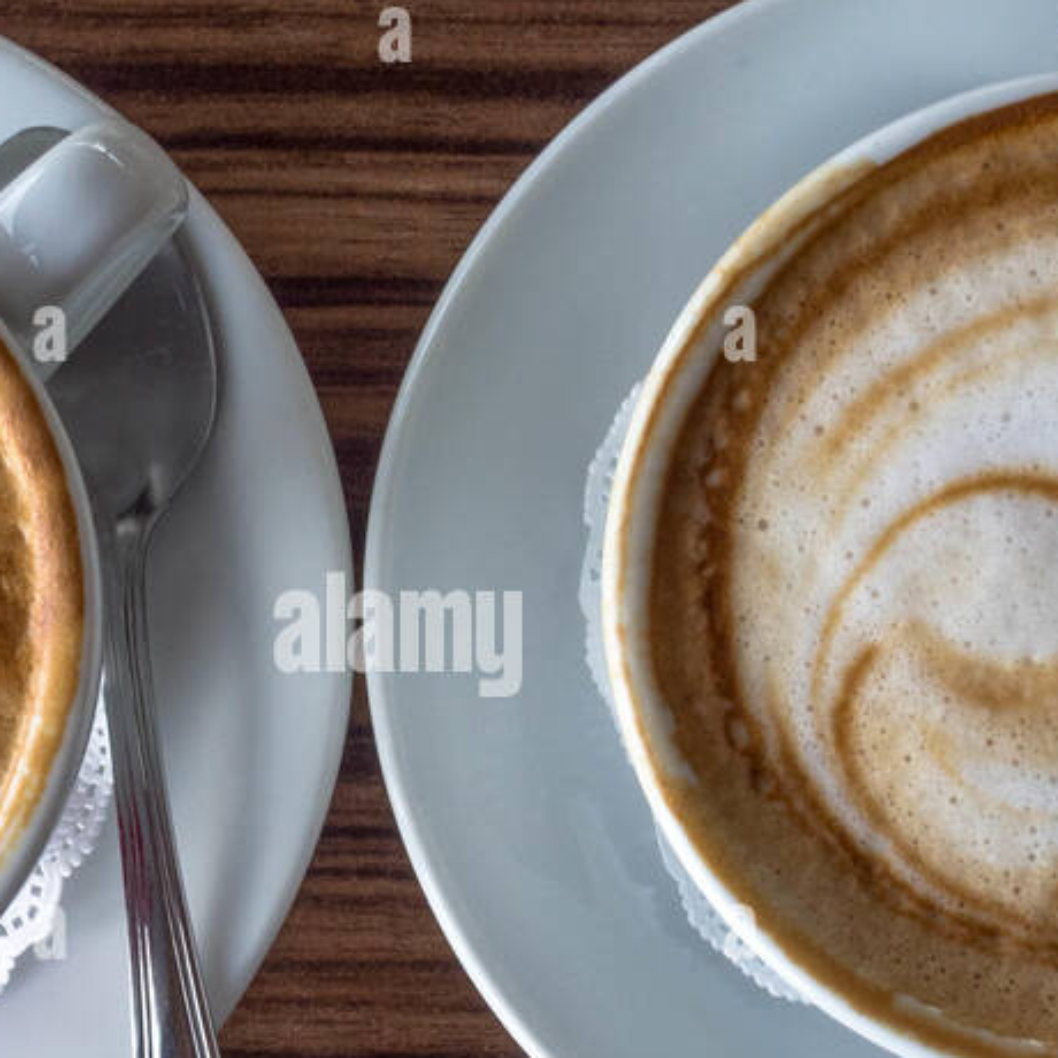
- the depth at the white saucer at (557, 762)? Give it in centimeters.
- Roughly 32.7 cm from the viewpoint.
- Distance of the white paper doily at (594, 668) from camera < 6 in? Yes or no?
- no
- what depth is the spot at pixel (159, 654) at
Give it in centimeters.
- That's 32.6 cm.
